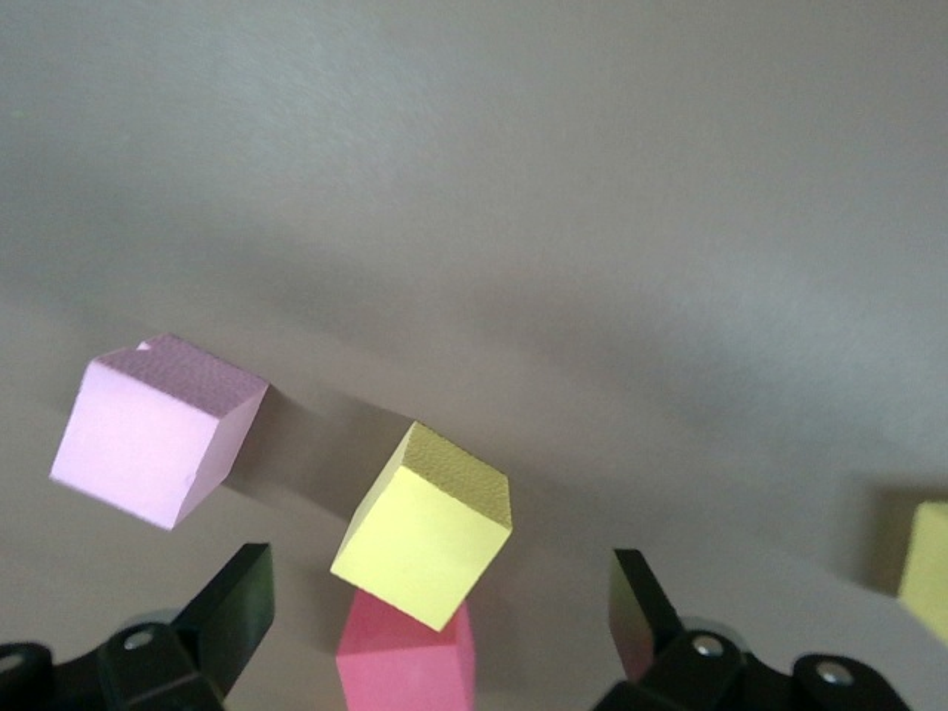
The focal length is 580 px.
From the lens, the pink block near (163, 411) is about 24.9 cm away.
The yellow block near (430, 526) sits 9.5 cm from the gripper's fingertips.
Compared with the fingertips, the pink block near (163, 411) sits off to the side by 12.8 cm to the left.
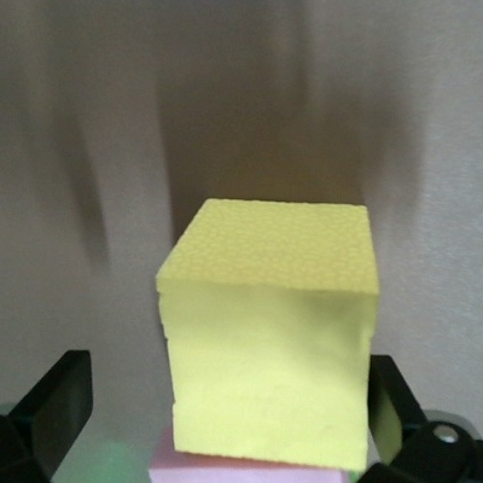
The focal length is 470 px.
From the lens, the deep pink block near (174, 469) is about 14.1 cm away.
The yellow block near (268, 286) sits 6.3 cm from the gripper's fingertips.
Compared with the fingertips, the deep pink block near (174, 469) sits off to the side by 1.5 cm to the left.
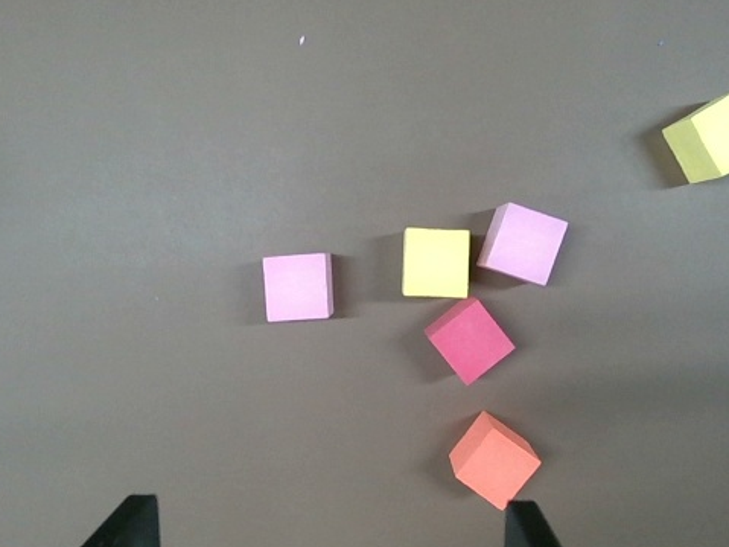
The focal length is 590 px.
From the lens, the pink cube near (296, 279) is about 56.1 cm away.
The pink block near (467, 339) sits 41.2 cm from the gripper's fingertips.
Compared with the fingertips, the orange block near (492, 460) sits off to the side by 12.9 cm to the right.
